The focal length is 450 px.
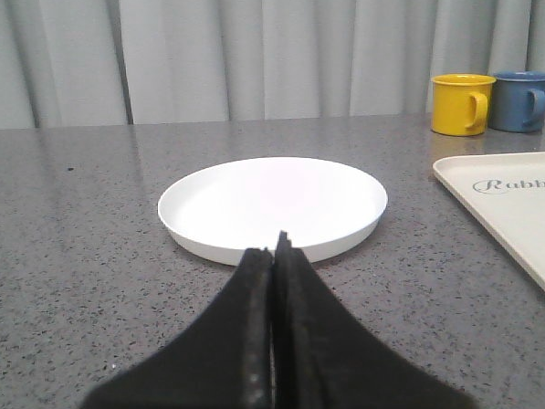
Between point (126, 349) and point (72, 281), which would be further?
point (72, 281)

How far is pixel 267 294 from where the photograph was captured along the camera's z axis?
0.10 m

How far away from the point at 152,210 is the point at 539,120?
0.48m

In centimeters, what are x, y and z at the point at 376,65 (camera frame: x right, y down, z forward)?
(15.7, -21.0, 66.4)

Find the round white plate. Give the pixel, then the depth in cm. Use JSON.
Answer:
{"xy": [272, 199], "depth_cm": 40.8}

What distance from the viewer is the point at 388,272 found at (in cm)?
29.2

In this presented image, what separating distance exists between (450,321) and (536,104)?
0.41 meters

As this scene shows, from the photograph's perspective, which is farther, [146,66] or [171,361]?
[146,66]

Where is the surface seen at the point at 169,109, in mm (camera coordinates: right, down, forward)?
(-160, -148, 690)

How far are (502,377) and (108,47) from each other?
640 mm

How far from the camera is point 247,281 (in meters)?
0.10

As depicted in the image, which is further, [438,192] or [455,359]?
[438,192]

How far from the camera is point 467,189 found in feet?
1.32

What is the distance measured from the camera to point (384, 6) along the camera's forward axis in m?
0.63

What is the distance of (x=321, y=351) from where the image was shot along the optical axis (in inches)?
2.84

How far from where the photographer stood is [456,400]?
0.201 feet

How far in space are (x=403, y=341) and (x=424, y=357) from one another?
13mm

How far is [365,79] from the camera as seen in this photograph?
26.48 inches
